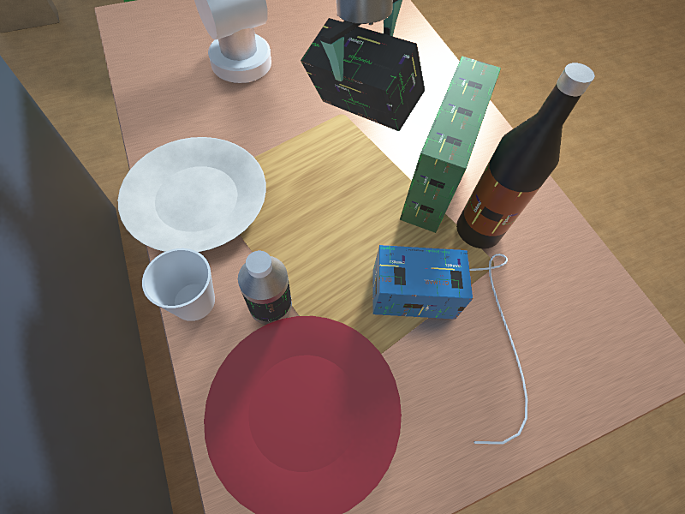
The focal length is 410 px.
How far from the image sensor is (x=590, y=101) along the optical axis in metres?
1.862

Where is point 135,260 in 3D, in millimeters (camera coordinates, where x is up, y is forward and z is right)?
(-13, 1374, -691)

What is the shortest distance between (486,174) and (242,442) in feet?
1.549

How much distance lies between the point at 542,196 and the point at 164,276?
0.634 meters

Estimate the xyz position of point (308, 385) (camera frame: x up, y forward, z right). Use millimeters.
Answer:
(-172, 549, -45)

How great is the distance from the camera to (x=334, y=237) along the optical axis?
0.664 m

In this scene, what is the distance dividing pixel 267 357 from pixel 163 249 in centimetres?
22.8

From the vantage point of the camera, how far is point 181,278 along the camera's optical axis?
0.592 m

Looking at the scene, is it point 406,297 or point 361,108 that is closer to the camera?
point 361,108

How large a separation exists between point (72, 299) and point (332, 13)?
0.864m

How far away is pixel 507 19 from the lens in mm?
2131

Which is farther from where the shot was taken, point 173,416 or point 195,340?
point 173,416

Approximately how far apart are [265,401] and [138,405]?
697 millimetres

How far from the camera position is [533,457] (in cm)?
52.6

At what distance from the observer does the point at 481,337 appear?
23.58 inches

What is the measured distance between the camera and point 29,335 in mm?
684

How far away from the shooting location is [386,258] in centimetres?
56.0

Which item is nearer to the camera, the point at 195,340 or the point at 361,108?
the point at 361,108

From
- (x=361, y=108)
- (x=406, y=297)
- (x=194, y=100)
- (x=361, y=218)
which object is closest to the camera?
(x=361, y=108)

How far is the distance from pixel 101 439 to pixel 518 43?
231.2 centimetres

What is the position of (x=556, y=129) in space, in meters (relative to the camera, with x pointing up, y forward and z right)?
(0.145, 0.470, 0.244)

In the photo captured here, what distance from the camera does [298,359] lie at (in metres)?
0.565

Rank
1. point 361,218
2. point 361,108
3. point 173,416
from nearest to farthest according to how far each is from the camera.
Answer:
point 361,108, point 361,218, point 173,416
